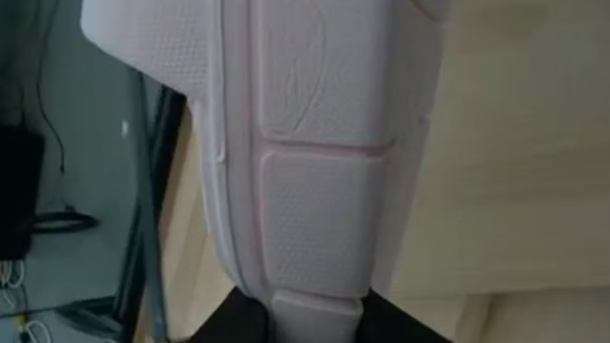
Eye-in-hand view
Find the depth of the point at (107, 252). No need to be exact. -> 76in
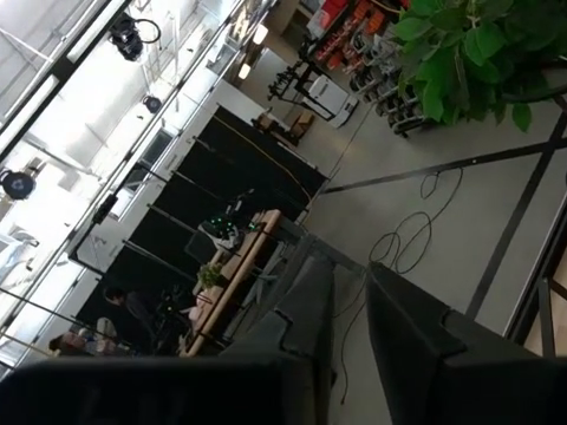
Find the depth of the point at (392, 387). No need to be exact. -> 3in
